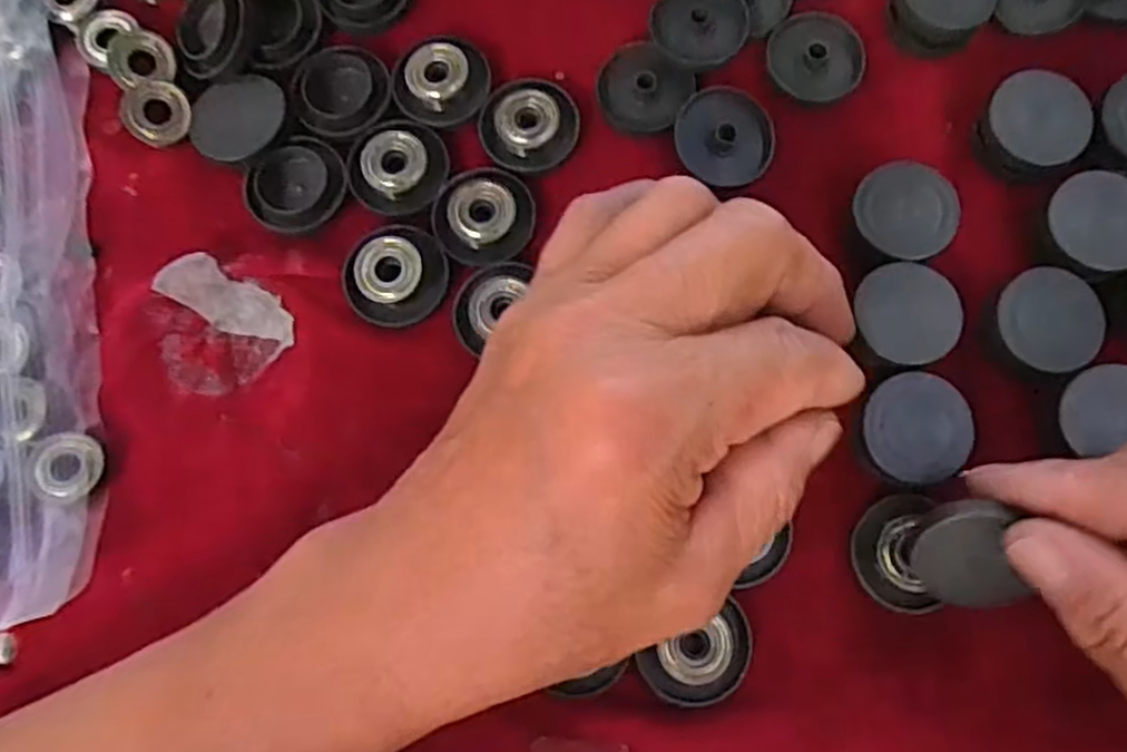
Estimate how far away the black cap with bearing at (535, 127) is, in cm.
26.3
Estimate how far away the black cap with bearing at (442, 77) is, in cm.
26.7
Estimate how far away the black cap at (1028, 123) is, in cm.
25.8
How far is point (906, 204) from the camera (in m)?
0.24
